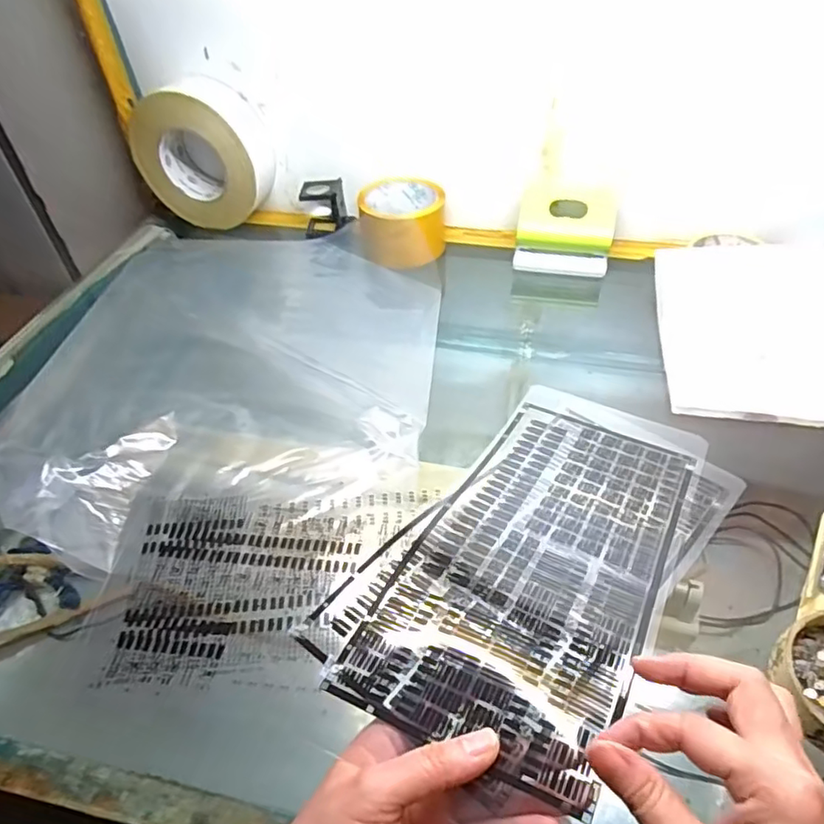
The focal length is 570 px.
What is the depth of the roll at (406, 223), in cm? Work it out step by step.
Endpoints: (401, 177), (401, 270)
True span: about 10.2 cm
Span in the image = 270 - 177 = 93 px
Distance = focal length * true span / span in the image = 570 * 10.2 / 93 = 62.5 cm
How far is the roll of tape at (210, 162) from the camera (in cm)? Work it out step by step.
Endpoints: (201, 76), (201, 228)
True span: about 17.2 cm
Span in the image = 228 - 76 = 152 px
Distance = focal length * true span / span in the image = 570 * 17.2 / 152 = 64.5 cm
